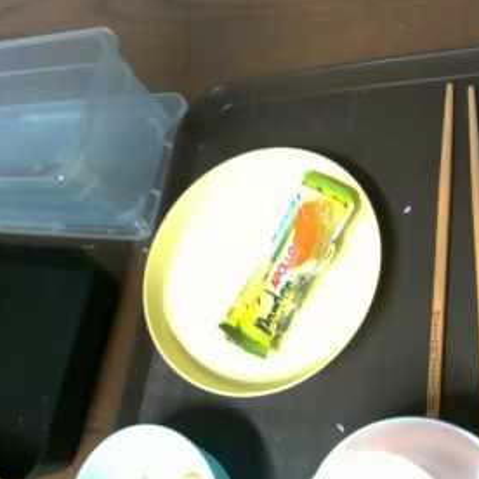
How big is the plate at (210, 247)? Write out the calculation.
Physical size ~ 18.4 cm
Opposite edges: (204, 388), (320, 156)
Size in pixels = sqrt((320 - 204)**2 + (388 - 156)**2) = 259 px
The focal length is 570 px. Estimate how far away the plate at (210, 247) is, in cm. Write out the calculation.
Distance from the camera = focal length * physical size / size in pixels = 570 * 18.4 / 259 = 40.5 cm
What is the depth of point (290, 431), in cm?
37.5
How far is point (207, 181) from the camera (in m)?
0.44
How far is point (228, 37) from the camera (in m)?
0.51
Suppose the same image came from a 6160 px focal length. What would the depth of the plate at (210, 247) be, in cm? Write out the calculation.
Distance from the camera = focal length * physical size / size in pixels = 6160 * 18.4 / 259 = 437.6 cm
